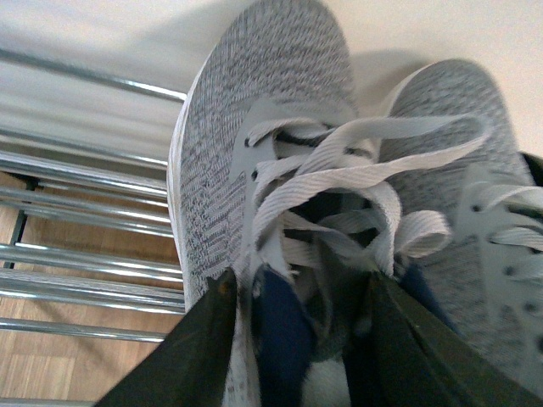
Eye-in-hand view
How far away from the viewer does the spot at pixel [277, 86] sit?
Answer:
15.6 cm
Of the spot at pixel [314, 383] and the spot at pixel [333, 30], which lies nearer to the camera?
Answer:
The spot at pixel [314, 383]
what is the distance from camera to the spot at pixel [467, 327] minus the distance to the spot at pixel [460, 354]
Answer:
7.3 cm
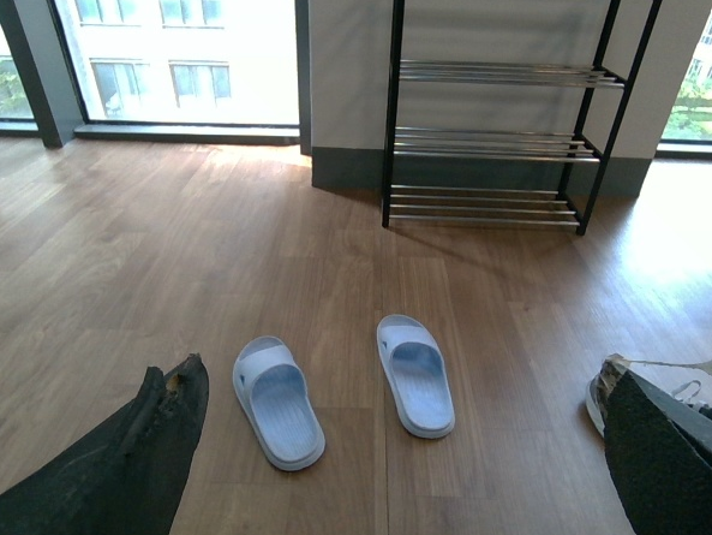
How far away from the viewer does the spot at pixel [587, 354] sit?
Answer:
81.3 cm
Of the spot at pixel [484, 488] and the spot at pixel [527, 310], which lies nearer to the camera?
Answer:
The spot at pixel [484, 488]
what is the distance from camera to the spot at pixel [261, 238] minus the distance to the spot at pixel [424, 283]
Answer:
16.0 cm
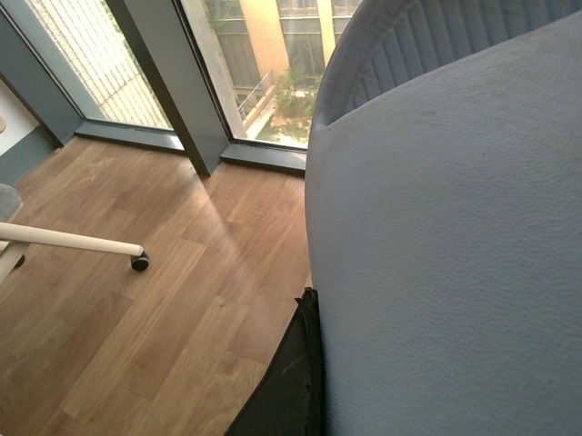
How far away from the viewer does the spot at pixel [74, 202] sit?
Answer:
134.5 cm
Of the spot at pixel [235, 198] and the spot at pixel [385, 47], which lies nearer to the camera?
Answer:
The spot at pixel [385, 47]
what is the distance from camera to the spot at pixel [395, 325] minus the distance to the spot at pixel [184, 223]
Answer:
-107.4 cm
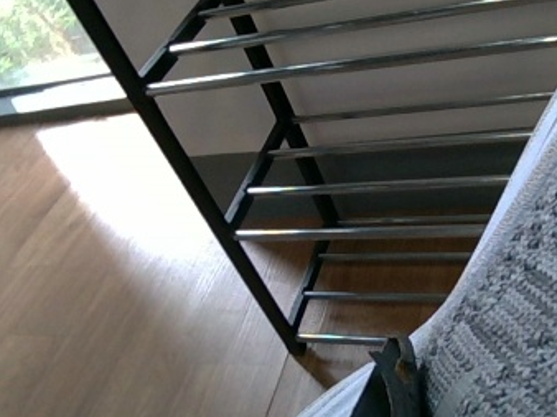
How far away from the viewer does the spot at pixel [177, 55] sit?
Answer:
50.8 cm
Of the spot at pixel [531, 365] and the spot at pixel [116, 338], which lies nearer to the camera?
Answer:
The spot at pixel [531, 365]
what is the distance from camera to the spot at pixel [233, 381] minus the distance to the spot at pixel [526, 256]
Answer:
65.7 cm
